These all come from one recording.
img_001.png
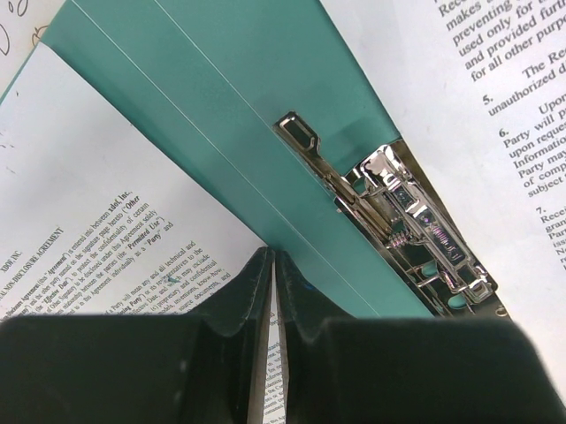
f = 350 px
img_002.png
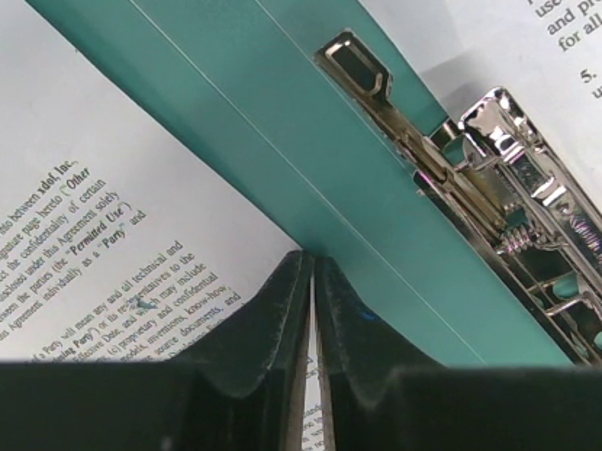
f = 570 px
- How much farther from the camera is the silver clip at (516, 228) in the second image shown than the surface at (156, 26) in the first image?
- 2 cm
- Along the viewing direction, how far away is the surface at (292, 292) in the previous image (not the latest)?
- 10 cm
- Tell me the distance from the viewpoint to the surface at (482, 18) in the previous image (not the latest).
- 10 cm
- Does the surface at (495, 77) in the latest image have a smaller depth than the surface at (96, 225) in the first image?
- Yes
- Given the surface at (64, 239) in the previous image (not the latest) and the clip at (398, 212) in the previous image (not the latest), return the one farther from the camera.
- The surface at (64, 239) in the previous image (not the latest)
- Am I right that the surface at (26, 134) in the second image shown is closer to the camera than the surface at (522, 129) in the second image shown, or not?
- No
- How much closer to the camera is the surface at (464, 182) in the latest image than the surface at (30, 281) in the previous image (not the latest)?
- 4 cm
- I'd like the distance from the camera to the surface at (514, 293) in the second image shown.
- 14 cm
